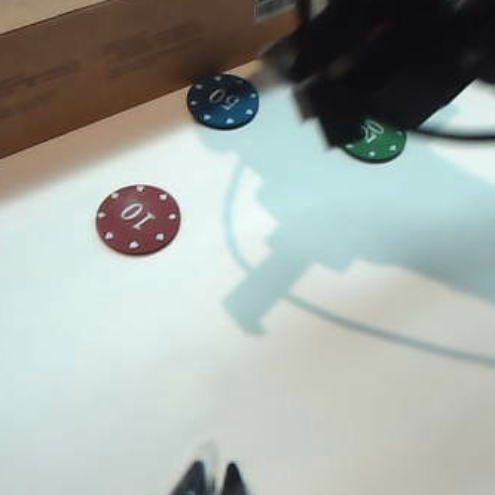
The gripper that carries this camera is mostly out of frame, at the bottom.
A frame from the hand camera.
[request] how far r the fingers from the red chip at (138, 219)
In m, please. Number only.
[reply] 0.226
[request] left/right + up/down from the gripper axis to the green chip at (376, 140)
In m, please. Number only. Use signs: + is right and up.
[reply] 0.058, -0.054
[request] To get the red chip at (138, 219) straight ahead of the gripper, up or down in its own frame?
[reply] down
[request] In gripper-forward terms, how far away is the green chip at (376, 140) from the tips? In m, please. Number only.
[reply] 0.262
